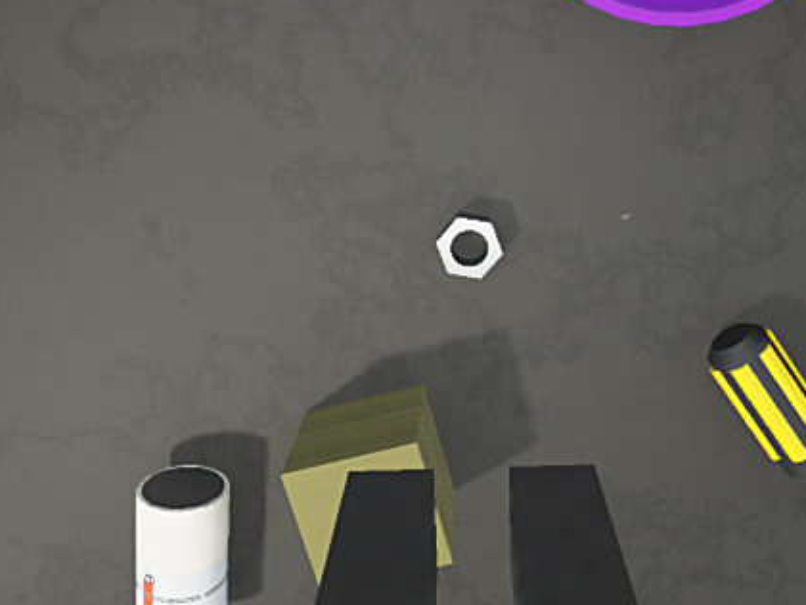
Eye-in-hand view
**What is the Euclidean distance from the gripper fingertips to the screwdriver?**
6.3 inches

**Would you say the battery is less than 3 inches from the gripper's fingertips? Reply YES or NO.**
NO

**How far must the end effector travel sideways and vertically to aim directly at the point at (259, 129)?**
2.3 inches to the left, 1.3 inches up

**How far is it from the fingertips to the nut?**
5.4 inches

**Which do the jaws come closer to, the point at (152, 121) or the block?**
the block

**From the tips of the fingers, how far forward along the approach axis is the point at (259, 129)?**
5.6 inches

